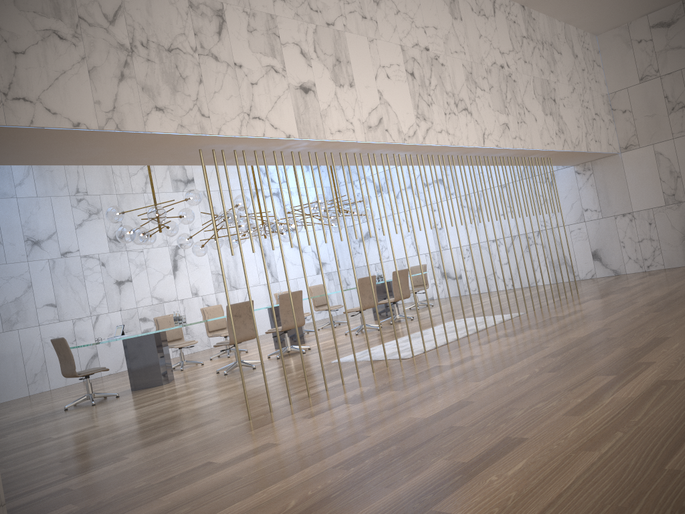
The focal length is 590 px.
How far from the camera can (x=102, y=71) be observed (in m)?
4.48

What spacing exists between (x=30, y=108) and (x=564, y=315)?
6752 millimetres

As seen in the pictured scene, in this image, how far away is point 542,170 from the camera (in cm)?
1347

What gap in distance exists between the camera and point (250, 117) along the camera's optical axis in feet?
17.8

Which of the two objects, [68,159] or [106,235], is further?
[106,235]

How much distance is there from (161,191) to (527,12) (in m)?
8.54

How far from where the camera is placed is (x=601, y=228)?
12.7m

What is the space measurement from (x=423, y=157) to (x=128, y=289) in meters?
7.53

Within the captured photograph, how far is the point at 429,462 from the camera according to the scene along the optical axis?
3.28m

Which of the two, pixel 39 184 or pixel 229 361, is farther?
pixel 39 184

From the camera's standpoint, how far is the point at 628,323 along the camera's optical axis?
254 inches

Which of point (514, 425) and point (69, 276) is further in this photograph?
point (69, 276)

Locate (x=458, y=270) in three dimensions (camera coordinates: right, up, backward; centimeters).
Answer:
(300, -35, -1531)

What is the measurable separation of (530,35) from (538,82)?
2.74ft

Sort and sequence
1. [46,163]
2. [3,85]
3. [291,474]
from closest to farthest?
[291,474] < [3,85] < [46,163]

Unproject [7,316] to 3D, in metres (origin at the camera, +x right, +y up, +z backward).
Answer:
(-6.21, -1.10, -10.98)

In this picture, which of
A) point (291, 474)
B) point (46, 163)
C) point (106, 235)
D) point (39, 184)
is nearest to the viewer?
point (291, 474)

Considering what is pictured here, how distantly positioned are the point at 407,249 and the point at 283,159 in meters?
10.7

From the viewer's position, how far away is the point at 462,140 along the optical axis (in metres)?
7.96

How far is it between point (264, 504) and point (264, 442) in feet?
4.26

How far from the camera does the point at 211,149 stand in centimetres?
560

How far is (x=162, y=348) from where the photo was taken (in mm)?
8926

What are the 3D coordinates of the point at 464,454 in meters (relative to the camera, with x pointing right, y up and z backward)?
(0.68, -1.09, -3.30)
